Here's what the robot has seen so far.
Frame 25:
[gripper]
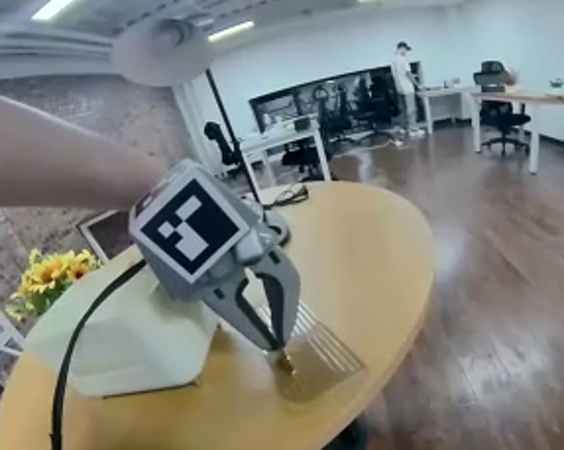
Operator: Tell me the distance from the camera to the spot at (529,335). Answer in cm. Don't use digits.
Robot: eighty-three centimetres
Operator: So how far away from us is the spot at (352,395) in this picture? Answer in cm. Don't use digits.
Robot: twenty-three centimetres
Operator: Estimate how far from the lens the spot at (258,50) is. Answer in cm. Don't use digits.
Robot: four hundred seventy-one centimetres
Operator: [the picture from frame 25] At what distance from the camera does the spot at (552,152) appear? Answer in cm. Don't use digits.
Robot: two hundred sixty-five centimetres
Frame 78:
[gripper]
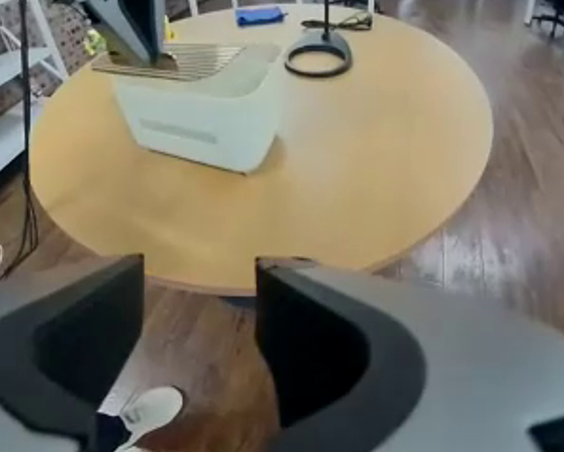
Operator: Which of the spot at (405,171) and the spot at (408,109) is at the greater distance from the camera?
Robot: the spot at (408,109)
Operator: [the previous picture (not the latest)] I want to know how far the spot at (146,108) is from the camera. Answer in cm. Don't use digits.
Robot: four hundred fifty-four centimetres
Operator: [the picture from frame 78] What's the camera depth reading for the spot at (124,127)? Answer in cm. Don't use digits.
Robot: thirty-nine centimetres
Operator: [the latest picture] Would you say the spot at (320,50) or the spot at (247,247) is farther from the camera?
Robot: the spot at (320,50)
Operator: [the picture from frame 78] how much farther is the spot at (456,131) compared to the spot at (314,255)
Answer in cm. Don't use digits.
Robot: nine centimetres
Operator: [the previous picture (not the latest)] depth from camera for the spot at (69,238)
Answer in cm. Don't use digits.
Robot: two hundred fifty-nine centimetres
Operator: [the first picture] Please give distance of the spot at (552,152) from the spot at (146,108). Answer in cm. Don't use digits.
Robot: five hundred thirty-nine centimetres
